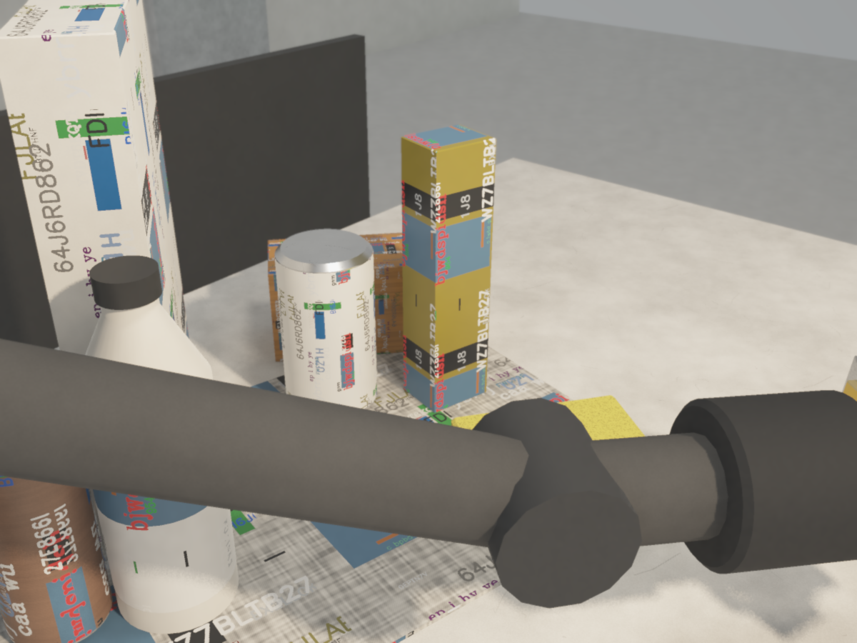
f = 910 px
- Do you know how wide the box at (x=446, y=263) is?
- 6.0 cm
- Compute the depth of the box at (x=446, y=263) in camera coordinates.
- 60.4 cm
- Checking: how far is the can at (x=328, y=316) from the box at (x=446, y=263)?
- 8.6 cm
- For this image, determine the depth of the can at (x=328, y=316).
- 60.2 cm
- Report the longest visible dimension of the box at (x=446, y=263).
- 19.8 cm
